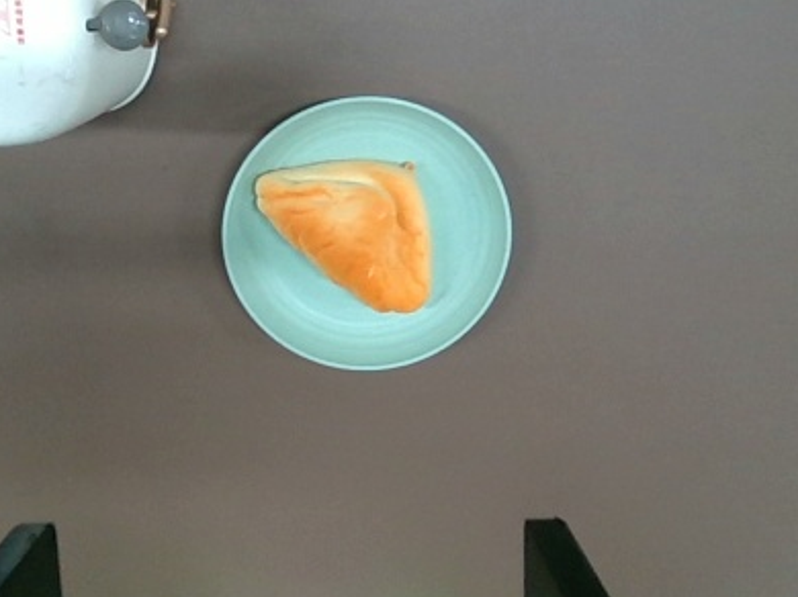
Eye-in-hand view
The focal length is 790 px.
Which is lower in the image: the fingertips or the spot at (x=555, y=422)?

The fingertips.

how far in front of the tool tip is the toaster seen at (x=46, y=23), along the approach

About 225 mm.

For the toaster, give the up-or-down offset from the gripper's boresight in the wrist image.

Up by 128 mm.

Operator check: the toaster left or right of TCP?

Left.

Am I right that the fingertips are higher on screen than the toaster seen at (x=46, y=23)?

No.

